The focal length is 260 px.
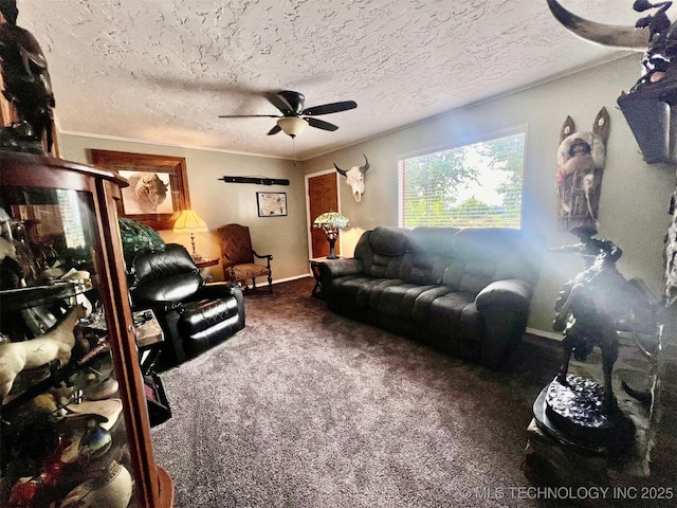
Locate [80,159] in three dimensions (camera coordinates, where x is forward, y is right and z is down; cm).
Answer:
(335, -326, -120)

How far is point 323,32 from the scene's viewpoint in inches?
65.5

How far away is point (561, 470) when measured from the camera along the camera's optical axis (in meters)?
1.10

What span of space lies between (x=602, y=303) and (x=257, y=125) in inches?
138

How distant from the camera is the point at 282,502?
1166mm

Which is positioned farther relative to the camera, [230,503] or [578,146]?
[578,146]

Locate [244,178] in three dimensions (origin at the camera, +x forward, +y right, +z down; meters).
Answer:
(4.64, -1.64, -1.33)

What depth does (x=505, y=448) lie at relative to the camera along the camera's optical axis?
1.39 metres

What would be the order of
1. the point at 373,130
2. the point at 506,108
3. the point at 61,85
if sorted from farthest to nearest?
the point at 373,130 > the point at 506,108 > the point at 61,85

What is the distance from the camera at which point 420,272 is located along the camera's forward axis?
311 cm

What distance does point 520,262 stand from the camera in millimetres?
2467

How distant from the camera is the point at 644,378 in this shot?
52.1 inches

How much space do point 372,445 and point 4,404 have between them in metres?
1.44

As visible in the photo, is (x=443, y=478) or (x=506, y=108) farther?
(x=506, y=108)

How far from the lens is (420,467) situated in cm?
130

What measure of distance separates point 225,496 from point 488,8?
2875 mm

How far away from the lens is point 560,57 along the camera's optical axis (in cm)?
204

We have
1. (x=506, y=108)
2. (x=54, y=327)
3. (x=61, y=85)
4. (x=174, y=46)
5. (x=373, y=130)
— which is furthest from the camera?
(x=373, y=130)

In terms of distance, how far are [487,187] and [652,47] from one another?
2092 millimetres

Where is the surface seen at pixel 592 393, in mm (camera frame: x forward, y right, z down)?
(1155, 1111, 608)

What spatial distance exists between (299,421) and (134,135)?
13.3 feet

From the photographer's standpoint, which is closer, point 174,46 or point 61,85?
point 174,46

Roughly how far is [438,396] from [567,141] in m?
2.36
